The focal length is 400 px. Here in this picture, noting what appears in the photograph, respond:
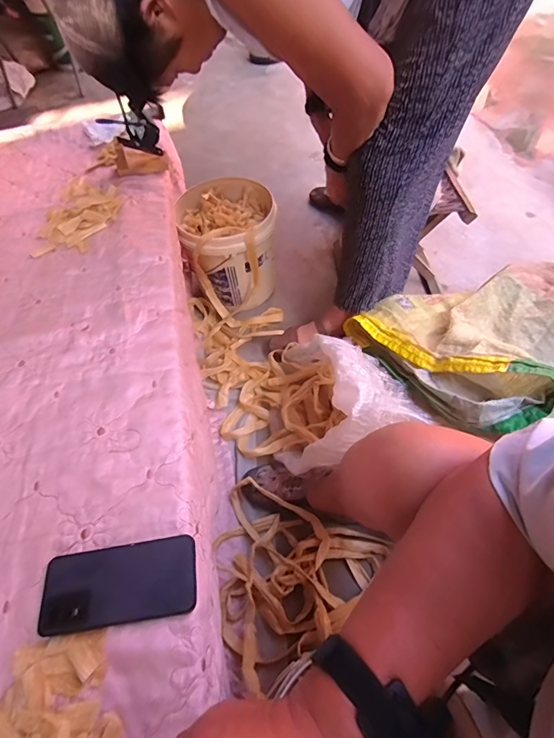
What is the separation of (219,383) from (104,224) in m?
0.436

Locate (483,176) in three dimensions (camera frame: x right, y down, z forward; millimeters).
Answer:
(742, -694, 1442)

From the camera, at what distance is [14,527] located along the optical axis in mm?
481

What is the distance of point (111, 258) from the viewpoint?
738 mm

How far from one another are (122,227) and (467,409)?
704mm

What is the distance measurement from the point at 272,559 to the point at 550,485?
2.088 ft

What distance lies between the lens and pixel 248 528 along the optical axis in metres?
0.815

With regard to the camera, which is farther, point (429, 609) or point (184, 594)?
point (184, 594)

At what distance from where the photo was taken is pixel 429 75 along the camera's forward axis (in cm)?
60.4

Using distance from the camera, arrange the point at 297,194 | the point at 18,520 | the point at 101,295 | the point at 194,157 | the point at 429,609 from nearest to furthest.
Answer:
the point at 429,609 → the point at 18,520 → the point at 101,295 → the point at 297,194 → the point at 194,157

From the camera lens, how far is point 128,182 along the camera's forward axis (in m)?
0.871

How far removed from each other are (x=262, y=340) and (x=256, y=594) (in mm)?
601

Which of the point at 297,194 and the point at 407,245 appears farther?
the point at 297,194

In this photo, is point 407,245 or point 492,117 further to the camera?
point 492,117

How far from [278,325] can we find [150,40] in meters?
0.646

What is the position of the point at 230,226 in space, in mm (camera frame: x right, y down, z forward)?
(-114, -352, 988)

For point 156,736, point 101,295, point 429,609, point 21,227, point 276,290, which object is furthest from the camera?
point 276,290

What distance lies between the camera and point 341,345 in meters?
0.745

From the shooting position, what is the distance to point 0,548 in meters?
0.468

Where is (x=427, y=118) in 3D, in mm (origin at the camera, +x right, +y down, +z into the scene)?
(242, -401, 642)

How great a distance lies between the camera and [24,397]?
0.584 m

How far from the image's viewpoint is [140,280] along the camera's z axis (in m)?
0.703

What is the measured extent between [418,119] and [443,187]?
334 mm
